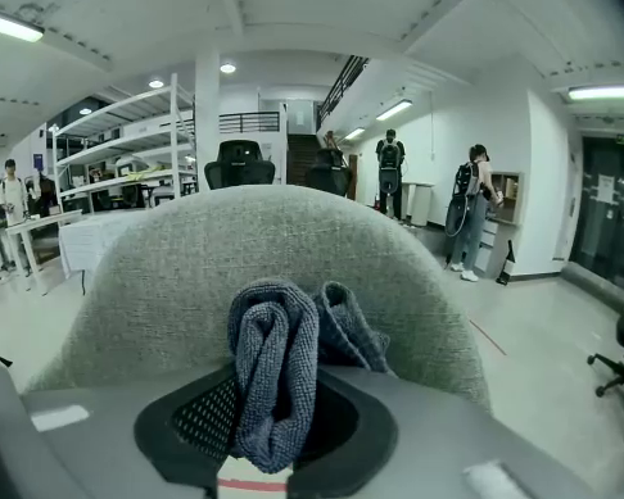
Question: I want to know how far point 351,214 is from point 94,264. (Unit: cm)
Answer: 175.6 cm

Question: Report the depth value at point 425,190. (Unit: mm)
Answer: 3286 mm

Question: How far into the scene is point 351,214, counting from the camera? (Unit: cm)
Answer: 11.2 cm

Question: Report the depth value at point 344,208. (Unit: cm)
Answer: 11.4 cm

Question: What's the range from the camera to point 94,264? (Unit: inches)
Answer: 34.5 in

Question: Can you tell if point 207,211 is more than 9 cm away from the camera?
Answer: yes

